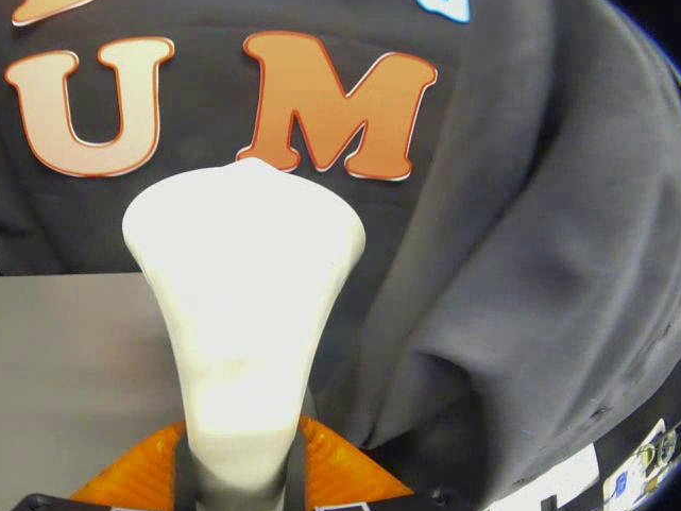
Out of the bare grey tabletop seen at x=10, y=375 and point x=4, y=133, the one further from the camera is point x=4, y=133.
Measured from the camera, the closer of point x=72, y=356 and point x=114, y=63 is point x=72, y=356.
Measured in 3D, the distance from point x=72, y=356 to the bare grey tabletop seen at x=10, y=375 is 6.5 cm.
